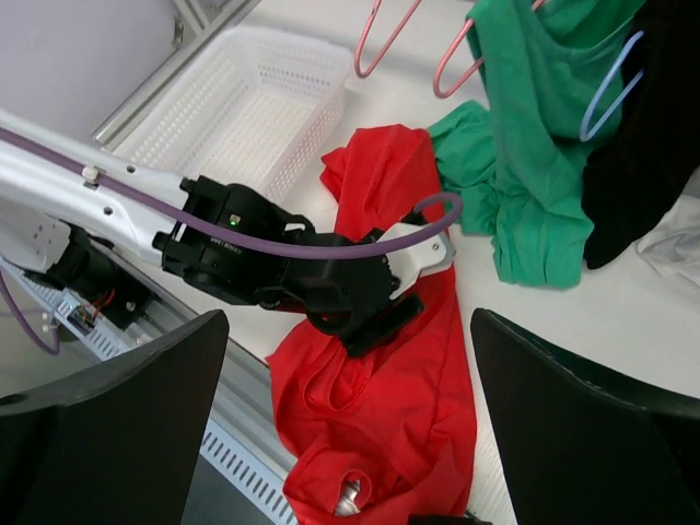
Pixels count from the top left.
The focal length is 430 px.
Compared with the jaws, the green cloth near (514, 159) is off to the right.
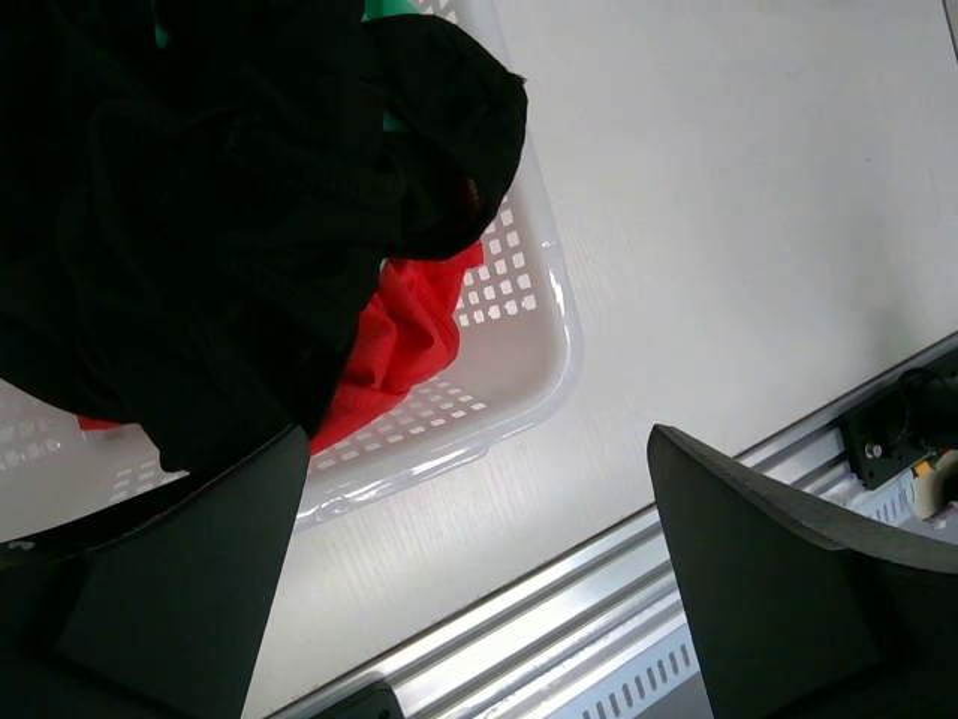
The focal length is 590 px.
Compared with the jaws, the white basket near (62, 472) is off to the left.
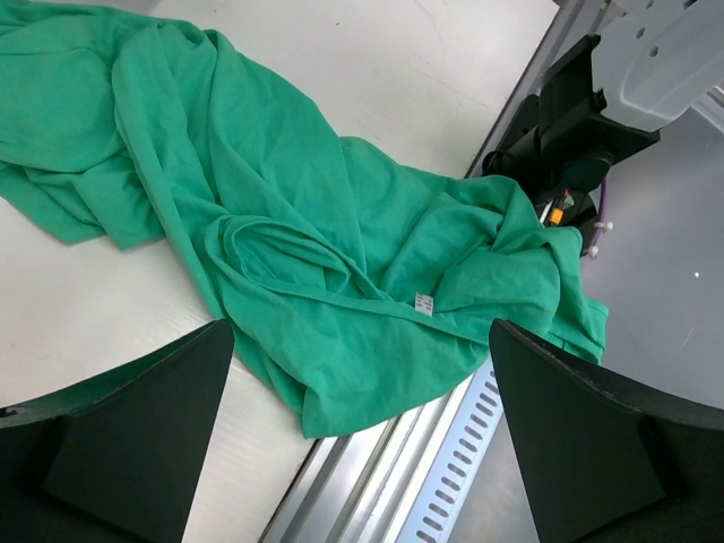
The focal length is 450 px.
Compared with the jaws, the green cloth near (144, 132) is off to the left.
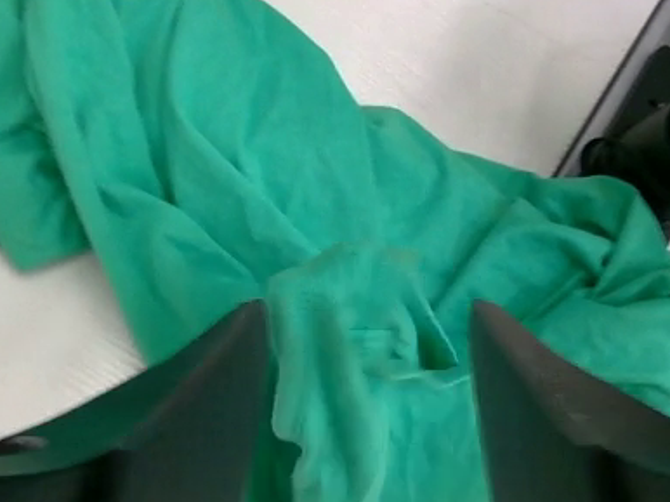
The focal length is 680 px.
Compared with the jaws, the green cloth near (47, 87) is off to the left.
